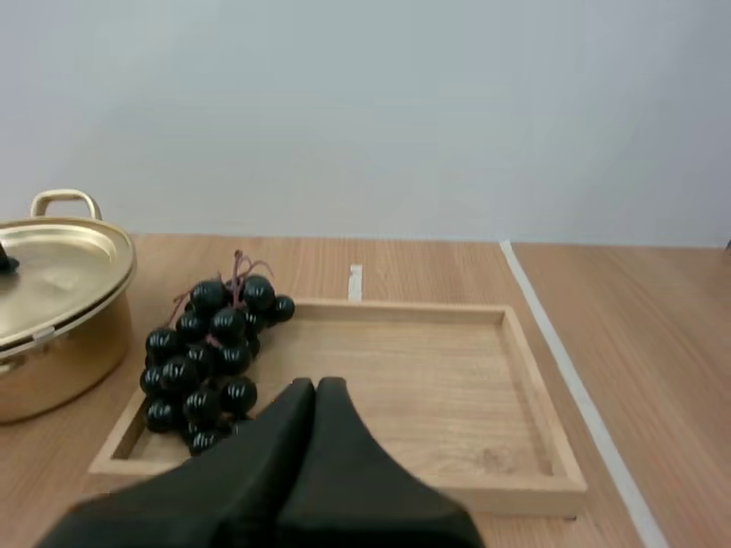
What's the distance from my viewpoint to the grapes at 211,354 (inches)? 10.7 in from the camera.
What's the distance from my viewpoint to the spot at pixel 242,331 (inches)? 11.0 in from the camera.
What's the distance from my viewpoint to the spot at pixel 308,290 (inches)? 16.2 in from the camera.
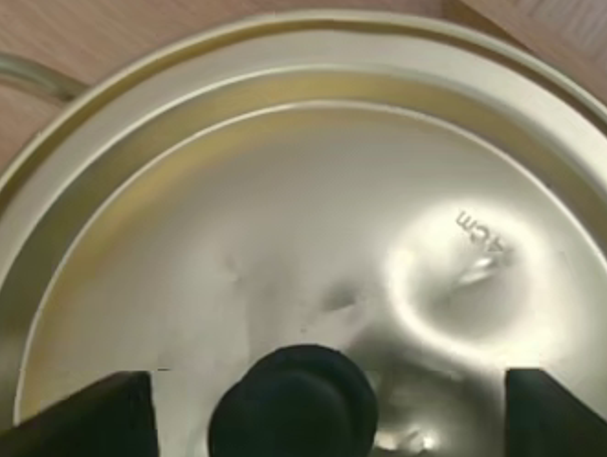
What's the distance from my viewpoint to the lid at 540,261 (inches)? 5.5 in from the camera.
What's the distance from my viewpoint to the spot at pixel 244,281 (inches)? 5.9 in from the camera.
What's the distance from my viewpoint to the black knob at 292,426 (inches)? 4.5 in from the camera.
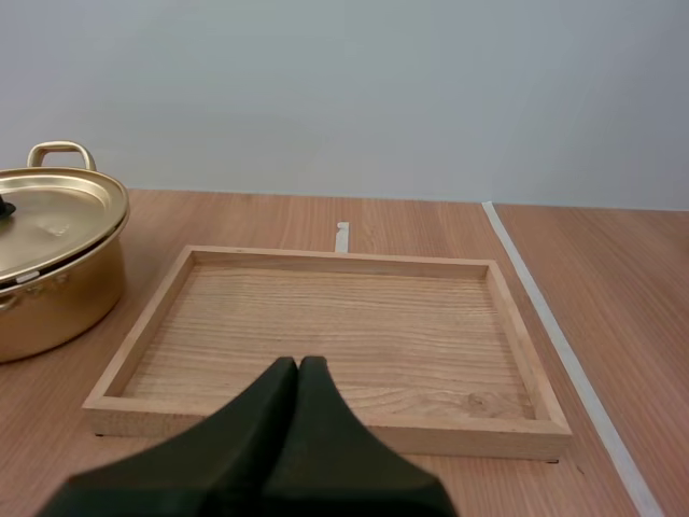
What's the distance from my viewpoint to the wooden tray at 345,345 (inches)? 11.2 in from the camera.
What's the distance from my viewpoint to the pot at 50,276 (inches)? 9.6 in from the camera.
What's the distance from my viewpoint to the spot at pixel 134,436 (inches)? 9.2 in from the camera.
